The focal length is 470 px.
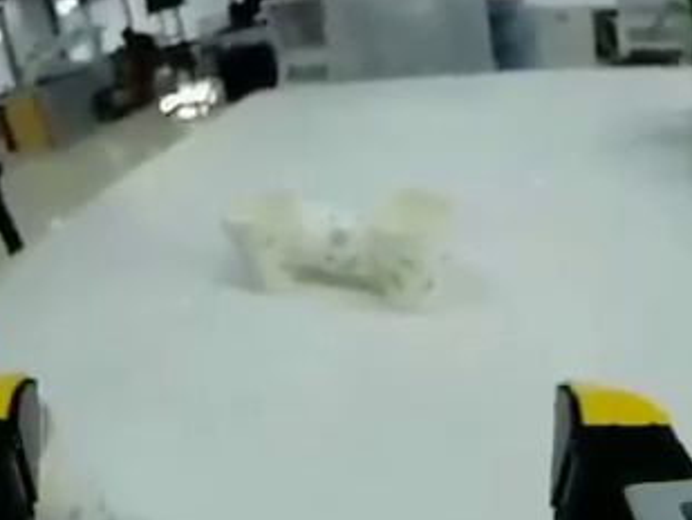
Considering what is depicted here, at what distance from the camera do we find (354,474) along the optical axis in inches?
11.16

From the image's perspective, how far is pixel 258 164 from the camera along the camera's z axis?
78.2cm

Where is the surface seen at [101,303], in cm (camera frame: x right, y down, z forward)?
(-26.9, 5.7, 48.3)

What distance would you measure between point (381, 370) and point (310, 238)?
149 mm

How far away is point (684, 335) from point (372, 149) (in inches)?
22.16

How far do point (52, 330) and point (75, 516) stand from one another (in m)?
0.256

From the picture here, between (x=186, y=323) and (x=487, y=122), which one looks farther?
(x=487, y=122)

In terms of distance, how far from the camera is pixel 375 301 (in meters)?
0.433

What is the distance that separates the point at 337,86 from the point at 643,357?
3.504 feet

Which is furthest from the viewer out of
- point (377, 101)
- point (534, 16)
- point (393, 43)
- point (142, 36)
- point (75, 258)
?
point (142, 36)

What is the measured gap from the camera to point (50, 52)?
15.382ft

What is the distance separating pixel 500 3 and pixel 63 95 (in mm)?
4543

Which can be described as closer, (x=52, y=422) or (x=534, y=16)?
(x=52, y=422)

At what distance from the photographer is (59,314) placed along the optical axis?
0.474 m

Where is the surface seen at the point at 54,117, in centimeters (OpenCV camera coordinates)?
(-313.8, -145.2, 428.4)

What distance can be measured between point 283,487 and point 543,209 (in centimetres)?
40.0

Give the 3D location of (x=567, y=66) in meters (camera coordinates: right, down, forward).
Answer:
(1.399, -1.116, 2.529)

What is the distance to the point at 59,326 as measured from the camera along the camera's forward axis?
454 millimetres

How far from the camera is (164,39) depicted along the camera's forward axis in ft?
16.212

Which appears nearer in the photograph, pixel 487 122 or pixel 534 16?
pixel 487 122

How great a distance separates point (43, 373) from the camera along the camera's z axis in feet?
1.276

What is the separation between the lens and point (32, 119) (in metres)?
4.169

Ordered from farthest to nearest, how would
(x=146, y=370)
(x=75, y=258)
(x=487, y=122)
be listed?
1. (x=487, y=122)
2. (x=75, y=258)
3. (x=146, y=370)
